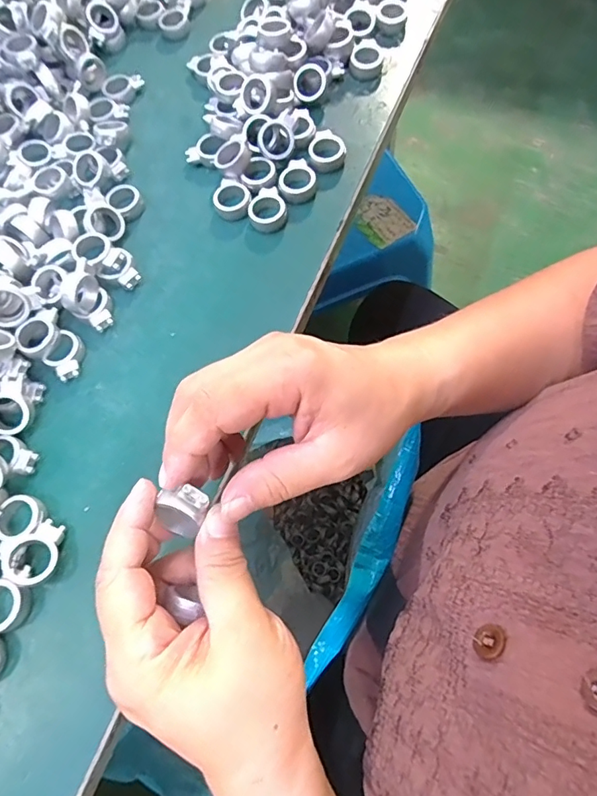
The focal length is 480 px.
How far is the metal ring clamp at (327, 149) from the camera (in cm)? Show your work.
Endpoints: (327, 129), (327, 173)
Real size ≈ 3.2 cm
Size in the image = 173 − 129 = 44 px
Distance from the camera = focal length × real size / size in the image = 480 × 3.2 / 44 = 34.9 cm
